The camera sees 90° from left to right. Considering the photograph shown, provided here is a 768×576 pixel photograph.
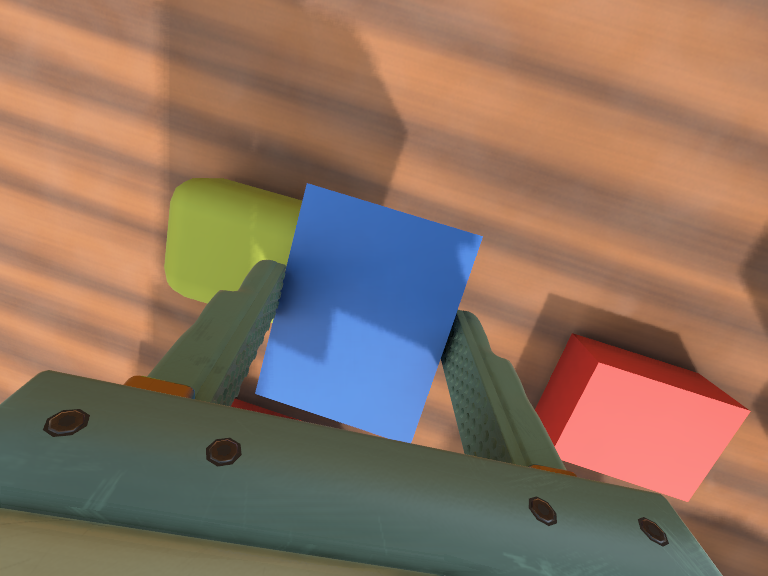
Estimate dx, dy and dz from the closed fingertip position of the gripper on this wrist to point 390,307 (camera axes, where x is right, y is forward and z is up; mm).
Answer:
(9, -12, 1)

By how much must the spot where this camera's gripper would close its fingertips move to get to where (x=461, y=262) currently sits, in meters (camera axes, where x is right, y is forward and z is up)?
(0.034, -0.017, 0.017)

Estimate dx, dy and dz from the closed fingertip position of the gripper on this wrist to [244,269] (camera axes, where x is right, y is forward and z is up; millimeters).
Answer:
(-75, 72, 19)

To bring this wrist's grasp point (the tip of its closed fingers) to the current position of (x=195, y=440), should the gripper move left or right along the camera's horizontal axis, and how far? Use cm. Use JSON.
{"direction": "left", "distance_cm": 2.0}

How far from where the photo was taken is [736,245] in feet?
0.782

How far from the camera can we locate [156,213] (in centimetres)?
28.0

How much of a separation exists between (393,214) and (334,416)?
8.2 cm

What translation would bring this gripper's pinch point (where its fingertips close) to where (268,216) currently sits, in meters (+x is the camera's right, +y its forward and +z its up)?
(-0.058, 0.064, 0.049)

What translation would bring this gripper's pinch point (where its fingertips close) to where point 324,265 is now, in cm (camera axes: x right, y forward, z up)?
(-1.5, -1.2, 1.6)

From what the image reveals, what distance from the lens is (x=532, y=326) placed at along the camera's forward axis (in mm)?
268

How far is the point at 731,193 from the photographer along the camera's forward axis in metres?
0.231

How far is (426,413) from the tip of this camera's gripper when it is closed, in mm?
176

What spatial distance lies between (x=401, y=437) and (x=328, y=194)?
0.317 feet

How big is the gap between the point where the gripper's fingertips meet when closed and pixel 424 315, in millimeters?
25

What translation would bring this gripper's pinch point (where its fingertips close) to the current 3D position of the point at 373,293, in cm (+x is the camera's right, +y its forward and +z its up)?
(0.3, -1.2, 0.6)

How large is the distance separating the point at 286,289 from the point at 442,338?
61mm

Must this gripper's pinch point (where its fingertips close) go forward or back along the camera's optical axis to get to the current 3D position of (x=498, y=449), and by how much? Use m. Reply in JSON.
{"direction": "back", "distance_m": 0.059}

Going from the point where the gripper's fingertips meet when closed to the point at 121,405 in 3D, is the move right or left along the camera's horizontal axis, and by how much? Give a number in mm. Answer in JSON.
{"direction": "left", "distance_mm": 32}

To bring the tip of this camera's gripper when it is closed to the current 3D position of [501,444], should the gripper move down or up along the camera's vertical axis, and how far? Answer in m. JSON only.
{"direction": "down", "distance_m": 0.031}

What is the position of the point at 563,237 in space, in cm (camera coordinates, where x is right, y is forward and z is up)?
(11.8, 25.0, 3.3)
